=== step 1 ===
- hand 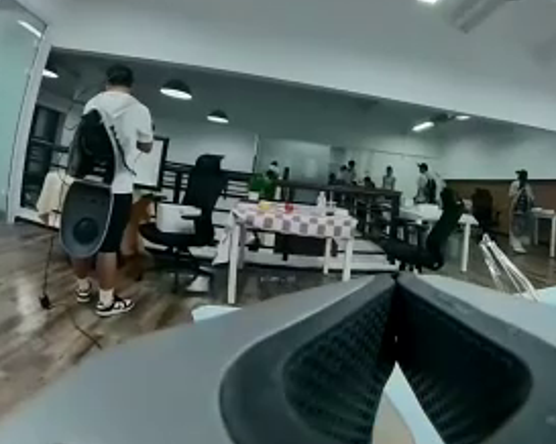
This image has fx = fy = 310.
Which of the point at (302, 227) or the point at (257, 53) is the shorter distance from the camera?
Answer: the point at (302, 227)
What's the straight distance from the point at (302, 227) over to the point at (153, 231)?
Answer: about 1.22 m
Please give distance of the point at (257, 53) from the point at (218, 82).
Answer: about 2.41 m
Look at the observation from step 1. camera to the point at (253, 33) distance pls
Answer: about 3.10 m
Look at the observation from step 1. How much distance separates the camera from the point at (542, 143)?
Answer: about 3.76 m
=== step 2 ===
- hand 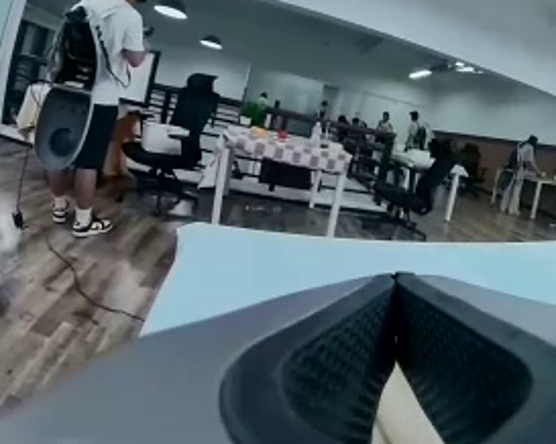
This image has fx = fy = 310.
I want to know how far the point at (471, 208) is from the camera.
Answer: about 3.94 m
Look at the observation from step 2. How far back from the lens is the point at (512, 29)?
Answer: about 2.60 m
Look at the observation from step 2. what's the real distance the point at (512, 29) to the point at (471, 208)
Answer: about 2.68 m
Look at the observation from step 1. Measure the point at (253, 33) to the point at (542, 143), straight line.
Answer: about 4.89 m
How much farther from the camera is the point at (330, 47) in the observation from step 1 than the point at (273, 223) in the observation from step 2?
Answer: 0.45 m
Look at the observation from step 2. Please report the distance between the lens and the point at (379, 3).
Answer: about 2.61 m
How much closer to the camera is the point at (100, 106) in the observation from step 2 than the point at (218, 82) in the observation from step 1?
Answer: 3.63 m
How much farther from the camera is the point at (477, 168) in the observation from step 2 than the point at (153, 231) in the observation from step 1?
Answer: 1.72 m
